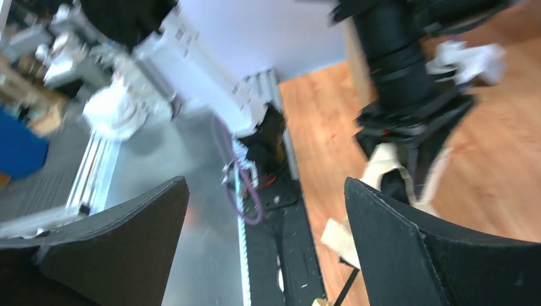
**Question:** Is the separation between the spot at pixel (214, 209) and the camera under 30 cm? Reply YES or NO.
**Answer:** NO.

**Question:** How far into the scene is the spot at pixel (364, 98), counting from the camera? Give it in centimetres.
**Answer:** The spot at pixel (364, 98) sits about 54.8 cm away.

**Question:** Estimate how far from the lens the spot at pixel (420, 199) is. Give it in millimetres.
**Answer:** Its depth is about 286 mm.

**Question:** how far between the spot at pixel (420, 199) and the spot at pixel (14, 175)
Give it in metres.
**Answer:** Just about 3.116 m.

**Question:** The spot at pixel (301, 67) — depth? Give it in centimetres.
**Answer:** Roughly 75.2 cm from the viewpoint.

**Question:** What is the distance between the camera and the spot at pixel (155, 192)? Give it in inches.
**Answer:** Roughly 4.6 in.

